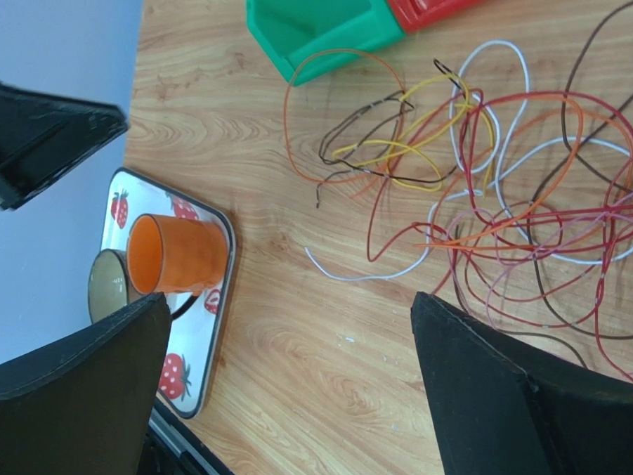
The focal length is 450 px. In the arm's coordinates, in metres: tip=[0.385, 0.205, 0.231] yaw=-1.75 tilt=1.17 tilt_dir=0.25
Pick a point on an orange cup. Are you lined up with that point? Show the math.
Orange cup: pixel (176, 254)
Where the gripper would land if lowered vertically: (516, 299)
Error right in the picture ≈ -0.313 m
Error up in the picture ≈ 0.050 m
Picture right, in the arm's axes = (cos(yaw), sin(yaw)) = (cos(-1.75), sin(-1.75)) = (-0.178, -0.984)
Picture up, in the arm's axes = (-sin(yaw), cos(yaw)) = (0.984, -0.178)
Move = error right × picture right + error up × picture up = -0.313 × (-0.178, -0.984) + 0.050 × (0.984, -0.178) = (0.105, 0.299) m
New position = tip + move = (0.385, 0.205) + (0.105, 0.299) = (0.490, 0.504) m
Length of the move = √(0.105² + 0.299²) = 0.317 m
Lined up (within 0.02 m)? 0.317 ≥ 0.02, so no
